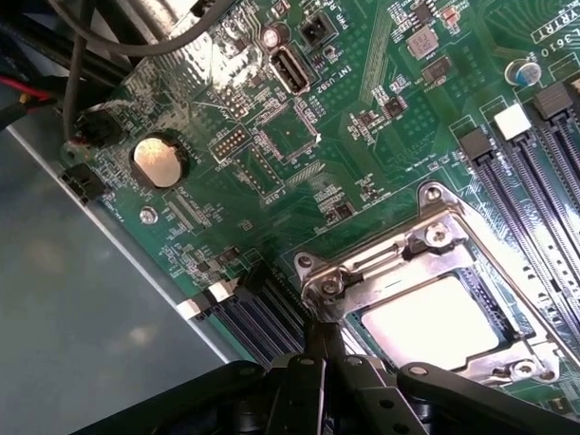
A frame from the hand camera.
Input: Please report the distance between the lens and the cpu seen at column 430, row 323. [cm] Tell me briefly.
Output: It's 14.5 centimeters away.
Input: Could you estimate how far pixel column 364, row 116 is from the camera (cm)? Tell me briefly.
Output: 12.3 centimeters or so.
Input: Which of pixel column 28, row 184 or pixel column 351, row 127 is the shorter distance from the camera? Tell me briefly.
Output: Pixel column 351, row 127 is closest.
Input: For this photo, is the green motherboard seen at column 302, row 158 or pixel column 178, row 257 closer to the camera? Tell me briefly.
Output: The green motherboard seen at column 302, row 158, by the look of it.
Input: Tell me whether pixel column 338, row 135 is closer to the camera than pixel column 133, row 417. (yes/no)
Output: no
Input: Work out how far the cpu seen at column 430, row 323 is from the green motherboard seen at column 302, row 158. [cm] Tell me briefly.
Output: Approximately 8.1 centimeters.
